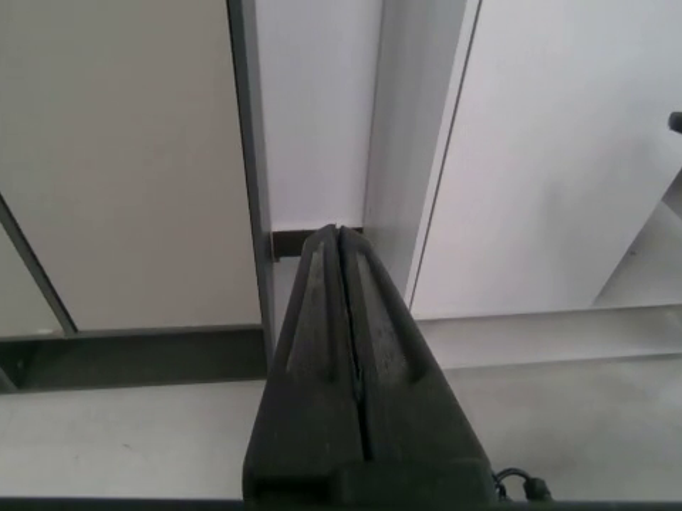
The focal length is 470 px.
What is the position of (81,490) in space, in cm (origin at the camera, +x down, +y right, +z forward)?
(30.2, -33.3, 55.8)

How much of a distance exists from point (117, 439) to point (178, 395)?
9.7 centimetres

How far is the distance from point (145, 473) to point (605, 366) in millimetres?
690

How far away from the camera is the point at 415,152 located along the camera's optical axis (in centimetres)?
50.6

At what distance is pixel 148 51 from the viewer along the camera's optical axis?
33.7 cm

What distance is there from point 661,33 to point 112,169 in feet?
1.55

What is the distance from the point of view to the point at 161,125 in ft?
1.25

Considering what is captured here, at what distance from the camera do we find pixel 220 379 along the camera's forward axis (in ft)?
2.15

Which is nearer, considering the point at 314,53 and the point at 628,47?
the point at 628,47

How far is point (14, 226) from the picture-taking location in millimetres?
426

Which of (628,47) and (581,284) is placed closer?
(628,47)

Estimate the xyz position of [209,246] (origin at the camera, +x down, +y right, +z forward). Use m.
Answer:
(-0.009, -0.141, 0.484)

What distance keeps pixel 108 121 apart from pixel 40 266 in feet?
0.67

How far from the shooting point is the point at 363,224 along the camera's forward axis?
0.82m

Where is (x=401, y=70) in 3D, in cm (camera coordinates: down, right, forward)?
(-21.0, 6.7, 53.6)

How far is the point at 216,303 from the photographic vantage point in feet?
1.80

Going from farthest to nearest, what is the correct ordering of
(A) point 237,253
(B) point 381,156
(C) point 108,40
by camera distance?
(B) point 381,156 > (A) point 237,253 > (C) point 108,40

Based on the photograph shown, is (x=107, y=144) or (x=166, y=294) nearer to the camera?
(x=107, y=144)

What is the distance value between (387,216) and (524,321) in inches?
11.54

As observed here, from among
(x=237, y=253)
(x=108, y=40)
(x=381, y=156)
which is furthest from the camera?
(x=381, y=156)

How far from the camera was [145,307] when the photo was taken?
0.54 m

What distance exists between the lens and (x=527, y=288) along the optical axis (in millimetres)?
603

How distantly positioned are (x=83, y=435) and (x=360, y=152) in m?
0.57
